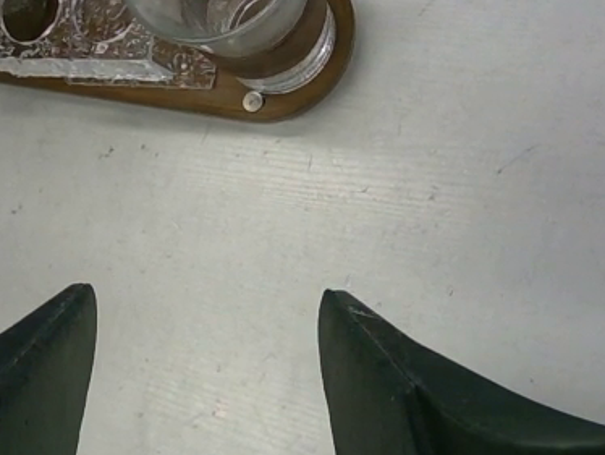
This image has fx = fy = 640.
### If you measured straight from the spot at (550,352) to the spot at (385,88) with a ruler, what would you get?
16cm

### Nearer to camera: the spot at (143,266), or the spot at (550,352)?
the spot at (550,352)

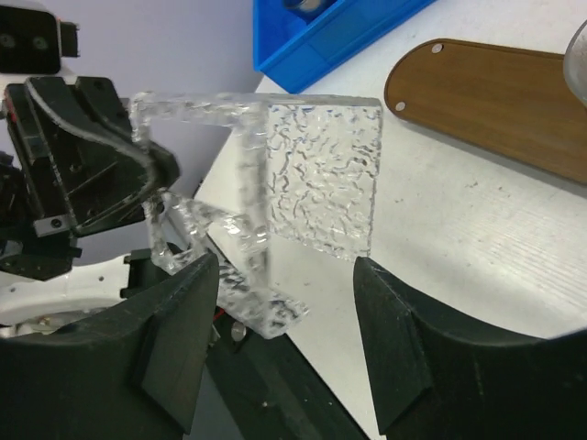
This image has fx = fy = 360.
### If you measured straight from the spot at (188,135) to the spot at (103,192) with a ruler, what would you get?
54cm

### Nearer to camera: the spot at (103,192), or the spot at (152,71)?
the spot at (103,192)

